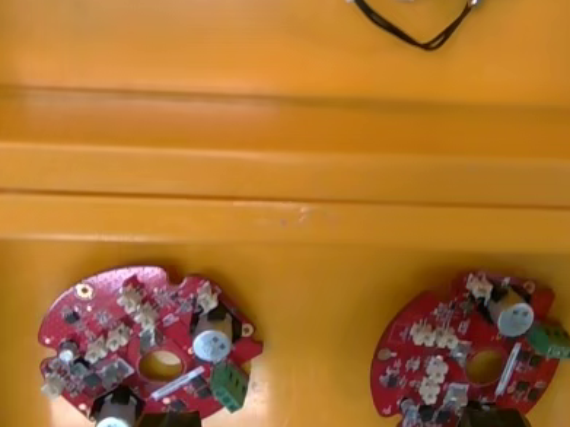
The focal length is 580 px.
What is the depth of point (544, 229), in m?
0.182
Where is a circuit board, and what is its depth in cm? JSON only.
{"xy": [430, 362], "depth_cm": 25.2}
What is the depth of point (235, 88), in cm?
23.0
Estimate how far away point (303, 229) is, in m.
0.179
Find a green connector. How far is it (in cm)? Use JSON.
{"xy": [226, 384], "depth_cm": 25.0}
